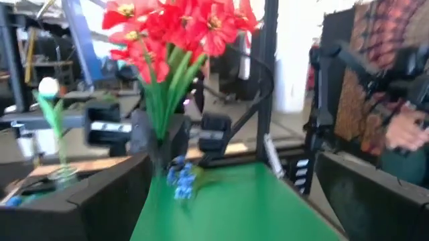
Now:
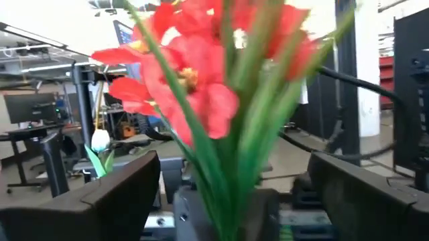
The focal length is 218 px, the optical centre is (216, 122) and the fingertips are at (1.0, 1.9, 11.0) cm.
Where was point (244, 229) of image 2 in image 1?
[169, 133]
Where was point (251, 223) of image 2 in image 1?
[173, 130]
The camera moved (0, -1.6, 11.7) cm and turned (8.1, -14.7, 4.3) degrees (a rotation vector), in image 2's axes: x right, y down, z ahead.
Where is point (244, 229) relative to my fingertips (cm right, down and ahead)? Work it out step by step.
In image 1: (169, 133)
Lens distortion: small
With the camera's turn undone = (169, 133) rotated by (-8.1, 14.7, -4.3) degrees = (227, 165)
Parallax in y = 165 - 229 = -64 px
Pixels from centre = 165 - 122 = 43 px
Depth = (focal length * move down - pixels from centre * move ahead) / parallax = (218 * (-1.6) - 43 * 11.7) / (-64) = (-348.8 - 503.1) / (-64) = -851.9 / (-64) = 13.3 cm
Right of the camera = (x - centre x) * depth / focal length = (244 - 216) * 13.3 / 218 = 1.7 cm
Down from the camera = (y - centre y) * depth / focal length = (229 - 122) * 13.3 / 218 = 6.5 cm
Offset = (right, down, depth) - fingertips = (1.7, 6.5, 13.3) - (1.0, 1.9, 11.0) = (0.7, 4.6, 2.3) cm
Would the fingertips close on that exact spot? no
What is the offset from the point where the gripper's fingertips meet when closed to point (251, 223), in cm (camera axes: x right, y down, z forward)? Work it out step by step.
In image 1: (173, 130)
Lens distortion: small
With the camera's turn undone = (173, 130) rotated by (-8.1, 14.7, -4.3) degrees = (231, 162)
Parallax in y = 162 - 223 = -61 px
Pixels from centre = 162 - 122 = 40 px
Depth = (focal length * move down - pixels from centre * move ahead) / parallax = (218 * (-1.6) - 40 * 11.7) / (-61) = (-348.8 - 468) / (-61) = -816.8 / (-61) = 13.4 cm
Right of the camera = (x - centre x) * depth / focal length = (251 - 216) * 13.4 / 218 = 2.2 cm
Down from the camera = (y - centre y) * depth / focal length = (223 - 122) * 13.4 / 218 = 6.2 cm
Offset = (right, down, depth) - fingertips = (2.2, 6.2, 13.4) - (1.0, 1.9, 11.0) = (1.2, 4.3, 2.4) cm
Would the fingertips close on that exact spot? no
